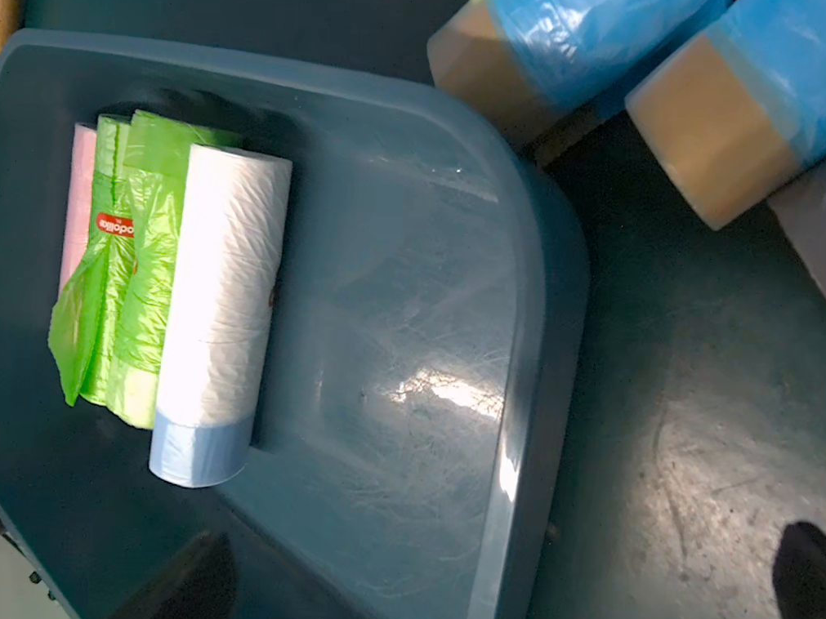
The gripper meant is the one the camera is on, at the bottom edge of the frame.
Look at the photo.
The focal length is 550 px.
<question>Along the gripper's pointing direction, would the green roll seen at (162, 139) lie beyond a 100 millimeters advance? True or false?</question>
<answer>True.</answer>
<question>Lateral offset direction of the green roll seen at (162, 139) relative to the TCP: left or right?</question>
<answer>Left, no doubt.</answer>
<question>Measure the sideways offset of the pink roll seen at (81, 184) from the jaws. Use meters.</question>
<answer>Close to 0.236 meters to the left.</answer>
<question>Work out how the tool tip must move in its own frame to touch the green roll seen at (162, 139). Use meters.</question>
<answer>Shift 0.156 meters to the left, 0.020 meters up and 0.194 meters forward.</answer>
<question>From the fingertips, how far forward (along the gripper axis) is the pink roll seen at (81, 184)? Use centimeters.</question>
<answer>It's 23.8 centimeters.</answer>
